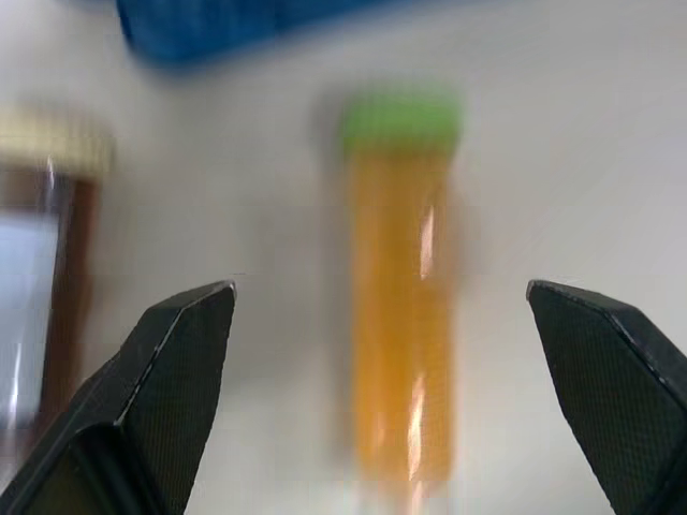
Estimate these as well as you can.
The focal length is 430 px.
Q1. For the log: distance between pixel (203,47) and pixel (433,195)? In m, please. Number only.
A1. 0.095

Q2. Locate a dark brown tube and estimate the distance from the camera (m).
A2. (43,268), 0.122 meters

